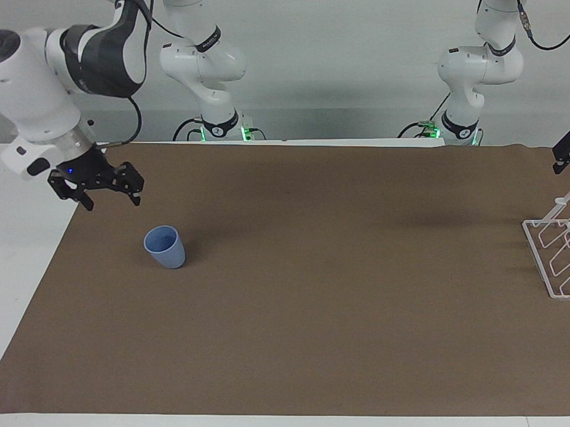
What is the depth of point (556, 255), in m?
0.999
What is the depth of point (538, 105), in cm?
192.1
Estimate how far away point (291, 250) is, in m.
1.014
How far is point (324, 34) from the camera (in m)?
1.576
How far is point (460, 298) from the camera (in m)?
0.941
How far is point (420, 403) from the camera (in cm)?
79.4
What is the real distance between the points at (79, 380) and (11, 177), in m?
0.709
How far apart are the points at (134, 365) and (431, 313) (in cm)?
68.7
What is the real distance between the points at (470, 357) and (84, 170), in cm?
85.8
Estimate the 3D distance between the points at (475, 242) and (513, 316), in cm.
21.2
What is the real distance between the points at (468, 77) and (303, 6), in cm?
75.3
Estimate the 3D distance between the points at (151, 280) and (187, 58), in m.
0.628
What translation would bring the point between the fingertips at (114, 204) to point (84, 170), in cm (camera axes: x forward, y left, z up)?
-12.9, -2.5, 5.2
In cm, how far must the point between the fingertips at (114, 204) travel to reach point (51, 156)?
19.6
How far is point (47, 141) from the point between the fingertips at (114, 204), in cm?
21.9
